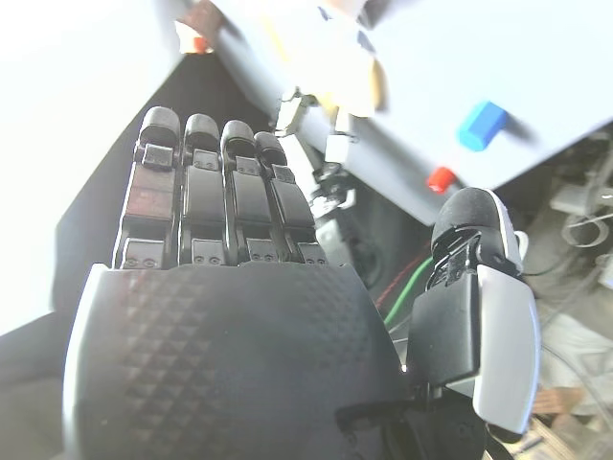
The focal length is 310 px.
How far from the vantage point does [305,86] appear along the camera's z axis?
0.50 m

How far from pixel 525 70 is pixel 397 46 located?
0.12m

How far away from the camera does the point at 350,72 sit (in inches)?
15.04

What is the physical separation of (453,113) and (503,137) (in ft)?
0.19

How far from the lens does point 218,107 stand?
68.0 centimetres

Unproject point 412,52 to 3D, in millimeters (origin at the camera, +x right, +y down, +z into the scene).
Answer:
(97, -177, 282)

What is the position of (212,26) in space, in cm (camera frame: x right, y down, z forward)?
(-14.1, -30.7, 42.7)

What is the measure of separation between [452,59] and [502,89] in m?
0.05

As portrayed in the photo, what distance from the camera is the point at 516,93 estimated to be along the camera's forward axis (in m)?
0.25

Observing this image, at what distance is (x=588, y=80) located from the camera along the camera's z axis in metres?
0.20

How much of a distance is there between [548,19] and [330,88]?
307 mm

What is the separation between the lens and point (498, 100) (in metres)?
0.27

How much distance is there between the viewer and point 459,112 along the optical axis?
318 mm

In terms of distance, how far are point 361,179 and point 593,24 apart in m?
0.66

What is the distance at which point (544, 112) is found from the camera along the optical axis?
248 millimetres

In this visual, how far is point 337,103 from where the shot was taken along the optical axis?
0.48 metres

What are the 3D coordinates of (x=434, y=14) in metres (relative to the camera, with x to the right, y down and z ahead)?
(0.099, -0.177, 0.232)
